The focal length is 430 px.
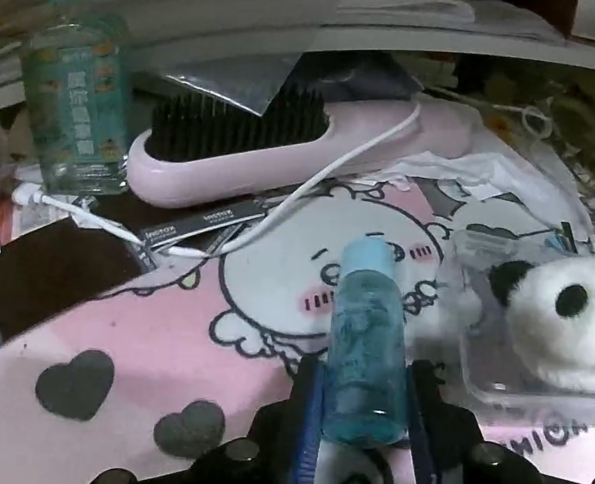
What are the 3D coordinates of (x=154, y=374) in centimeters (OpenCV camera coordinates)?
(-4.7, 4.1, 12.7)

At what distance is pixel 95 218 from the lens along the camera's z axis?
0.17 m

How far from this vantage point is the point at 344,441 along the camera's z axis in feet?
0.36

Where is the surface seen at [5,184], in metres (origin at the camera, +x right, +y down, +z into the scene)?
(-0.151, -0.030, 0.179)

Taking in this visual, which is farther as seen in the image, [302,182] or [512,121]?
[512,121]

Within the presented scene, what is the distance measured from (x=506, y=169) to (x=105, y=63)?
0.23 m

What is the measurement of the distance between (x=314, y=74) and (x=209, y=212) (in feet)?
0.35

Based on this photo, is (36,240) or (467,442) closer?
(467,442)

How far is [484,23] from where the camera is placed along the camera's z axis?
0.21 m

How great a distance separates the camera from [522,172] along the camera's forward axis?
9.18 inches

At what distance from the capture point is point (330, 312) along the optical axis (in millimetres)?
153

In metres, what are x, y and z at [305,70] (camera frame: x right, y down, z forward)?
(0.003, -0.099, 0.232)

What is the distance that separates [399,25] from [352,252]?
135 mm

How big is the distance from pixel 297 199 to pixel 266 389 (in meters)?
0.10

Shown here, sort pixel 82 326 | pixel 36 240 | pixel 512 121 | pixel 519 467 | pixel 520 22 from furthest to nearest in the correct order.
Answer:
pixel 512 121 → pixel 520 22 → pixel 36 240 → pixel 82 326 → pixel 519 467

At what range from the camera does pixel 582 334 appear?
88 millimetres

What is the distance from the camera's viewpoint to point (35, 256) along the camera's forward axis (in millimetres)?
156

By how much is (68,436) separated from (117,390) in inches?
0.90

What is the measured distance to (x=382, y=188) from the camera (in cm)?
21.8

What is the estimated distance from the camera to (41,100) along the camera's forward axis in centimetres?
16.2

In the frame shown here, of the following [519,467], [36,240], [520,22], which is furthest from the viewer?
[520,22]

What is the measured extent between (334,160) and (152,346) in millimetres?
118
